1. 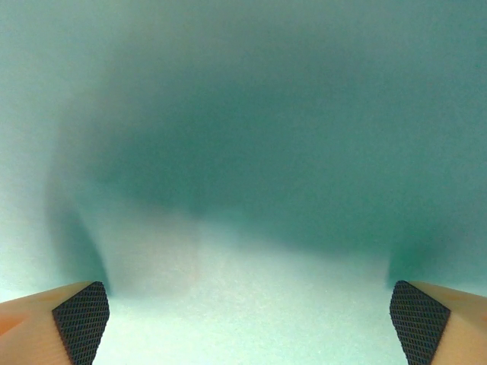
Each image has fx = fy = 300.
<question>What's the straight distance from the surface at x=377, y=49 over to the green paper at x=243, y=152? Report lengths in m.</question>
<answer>distance from the surface at x=377, y=49 to the green paper at x=243, y=152 is roughly 0.041m</answer>
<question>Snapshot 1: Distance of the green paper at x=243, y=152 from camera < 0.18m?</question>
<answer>Yep</answer>
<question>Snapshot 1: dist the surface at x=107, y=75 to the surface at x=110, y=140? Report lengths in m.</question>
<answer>The straight-line distance between the surface at x=107, y=75 and the surface at x=110, y=140 is 0.016m.</answer>
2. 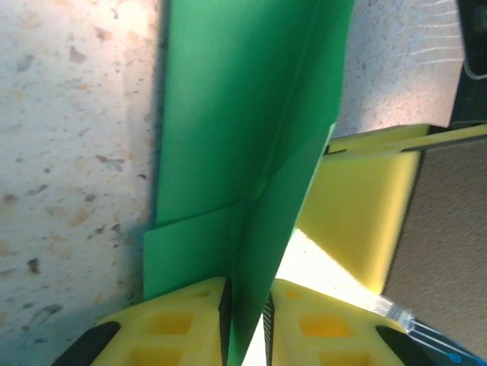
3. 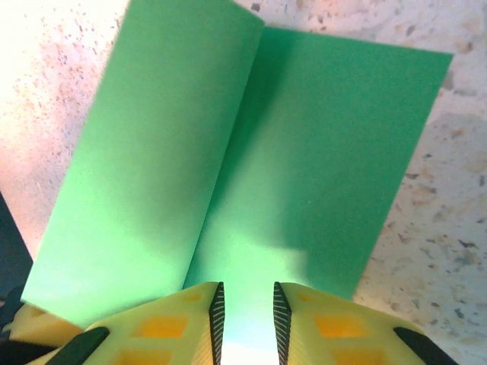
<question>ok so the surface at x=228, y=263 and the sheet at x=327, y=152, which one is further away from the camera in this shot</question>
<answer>As for the surface at x=228, y=263 and the sheet at x=327, y=152, the farther away is the surface at x=228, y=263.</answer>
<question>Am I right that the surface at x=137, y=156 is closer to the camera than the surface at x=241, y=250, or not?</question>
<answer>Yep</answer>
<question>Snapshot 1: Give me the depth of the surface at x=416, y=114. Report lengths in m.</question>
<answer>The camera sees the surface at x=416, y=114 at a depth of 0.077m.</answer>
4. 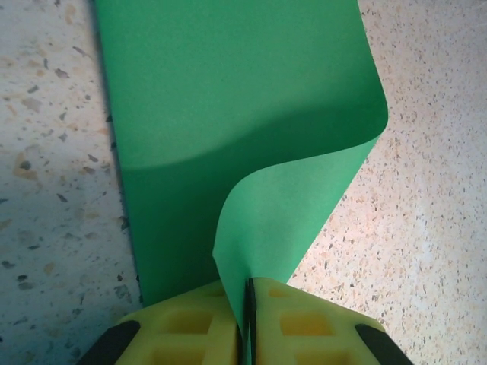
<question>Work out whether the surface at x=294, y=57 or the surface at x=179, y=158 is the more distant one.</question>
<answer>Of the surface at x=294, y=57 and the surface at x=179, y=158, the camera is farther from the surface at x=294, y=57.</answer>
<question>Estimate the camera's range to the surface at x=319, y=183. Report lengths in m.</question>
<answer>The camera depth at the surface at x=319, y=183 is 0.104m.</answer>
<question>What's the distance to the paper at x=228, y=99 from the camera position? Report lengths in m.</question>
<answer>The paper at x=228, y=99 appears at a camera distance of 0.096m.</answer>
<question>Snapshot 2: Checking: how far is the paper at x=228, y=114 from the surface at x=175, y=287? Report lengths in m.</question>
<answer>The surface at x=175, y=287 lies at a distance from the paper at x=228, y=114 of about 0.052m.</answer>
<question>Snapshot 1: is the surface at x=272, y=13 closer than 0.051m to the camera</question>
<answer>Nope</answer>
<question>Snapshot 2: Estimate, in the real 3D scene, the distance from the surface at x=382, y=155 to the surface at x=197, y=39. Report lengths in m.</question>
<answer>The real-world distance between the surface at x=382, y=155 and the surface at x=197, y=39 is approximately 0.053m.</answer>
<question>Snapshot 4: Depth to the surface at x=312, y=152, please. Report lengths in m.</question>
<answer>The surface at x=312, y=152 sits 0.112m from the camera.</answer>
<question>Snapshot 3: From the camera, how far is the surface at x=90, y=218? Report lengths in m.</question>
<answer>The surface at x=90, y=218 appears at a camera distance of 0.080m.</answer>
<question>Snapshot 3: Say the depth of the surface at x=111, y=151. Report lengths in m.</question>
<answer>The picture puts the surface at x=111, y=151 at a depth of 0.075m.</answer>
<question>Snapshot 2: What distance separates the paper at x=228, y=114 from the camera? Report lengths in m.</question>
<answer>The paper at x=228, y=114 has a depth from the camera of 0.086m.</answer>
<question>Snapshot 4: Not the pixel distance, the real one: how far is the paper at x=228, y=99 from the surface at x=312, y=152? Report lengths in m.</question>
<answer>Measured in 3D, the distance from the paper at x=228, y=99 to the surface at x=312, y=152 is 0.038m.</answer>
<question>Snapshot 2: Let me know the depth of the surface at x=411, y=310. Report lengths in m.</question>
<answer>The distance from the camera to the surface at x=411, y=310 comes out to 0.071m.</answer>
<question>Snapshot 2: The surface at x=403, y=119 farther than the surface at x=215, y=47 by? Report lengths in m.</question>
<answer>Compared with the surface at x=215, y=47, the surface at x=403, y=119 is farther from the lens by 0.174m.</answer>
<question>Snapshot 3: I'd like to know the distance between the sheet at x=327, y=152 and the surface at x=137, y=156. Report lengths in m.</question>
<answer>The Euclidean distance from the sheet at x=327, y=152 to the surface at x=137, y=156 measures 0.049m.</answer>
